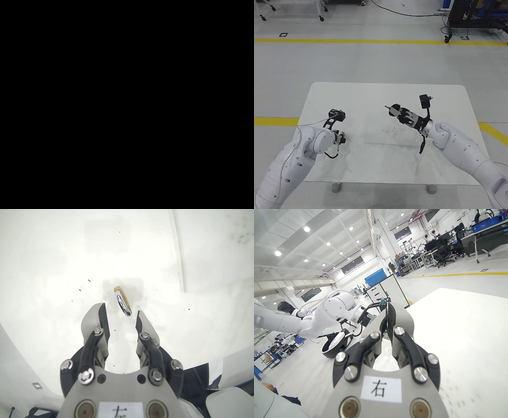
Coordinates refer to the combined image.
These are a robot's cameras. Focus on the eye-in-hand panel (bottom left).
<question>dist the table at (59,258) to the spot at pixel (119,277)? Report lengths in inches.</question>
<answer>The vector from the table at (59,258) to the spot at pixel (119,277) has a length of 4.1 in.</answer>
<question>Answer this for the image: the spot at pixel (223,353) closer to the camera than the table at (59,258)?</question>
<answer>No</answer>
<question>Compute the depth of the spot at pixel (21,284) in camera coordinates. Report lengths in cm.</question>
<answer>The range from the camera to the spot at pixel (21,284) is 16.1 cm.</answer>
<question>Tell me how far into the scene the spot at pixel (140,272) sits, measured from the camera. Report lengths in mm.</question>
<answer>The distance between the lens and the spot at pixel (140,272) is 156 mm.</answer>
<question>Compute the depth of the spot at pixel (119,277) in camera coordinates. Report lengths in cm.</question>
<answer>Looking through the camera, the spot at pixel (119,277) is about 15.9 cm away.</answer>
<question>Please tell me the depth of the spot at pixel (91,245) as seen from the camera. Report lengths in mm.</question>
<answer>Relative to the camera, the spot at pixel (91,245) sits at a depth of 144 mm.</answer>
